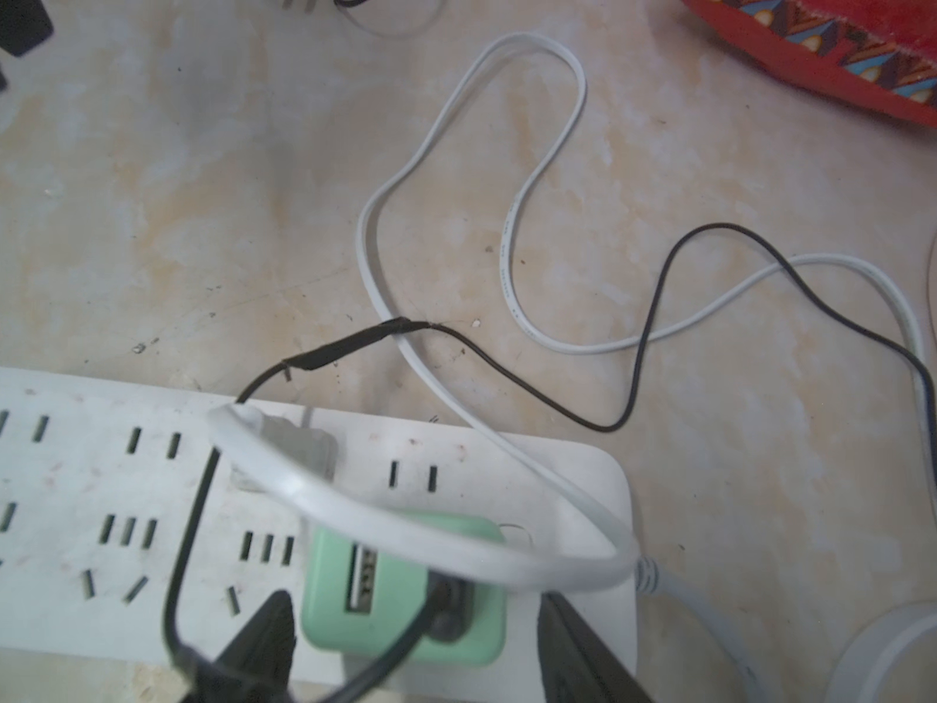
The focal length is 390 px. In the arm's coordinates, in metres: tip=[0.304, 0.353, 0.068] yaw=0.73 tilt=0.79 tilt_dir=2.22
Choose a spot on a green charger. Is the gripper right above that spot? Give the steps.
Green charger: pixel (337, 621)
Spot straight below the gripper: (419, 588)
Gap right in the picture: about -0.017 m
Gap up in the picture: about -0.001 m
Picture right, in the arm's axes = (cos(yaw), sin(yaw)) = (cos(0.73), sin(0.73)) = (0.745, 0.667)
Picture up, in the arm's axes = (-sin(yaw), cos(yaw)) = (-0.667, 0.745)
Move = gap right * picture right + gap up * picture up = -0.017 * (0.745, 0.667) + (-0.001) * (-0.667, 0.745) = (-0.012, -0.012) m
Target = tip + move = (0.304, 0.353) + (-0.012, -0.012) = (0.292, 0.341) m
Length of the move = sqrt((-0.012)^2 + (-0.012)^2) = 0.017 m
Lined up (within 0.02 m)? 0.017 < 0.02, so yes
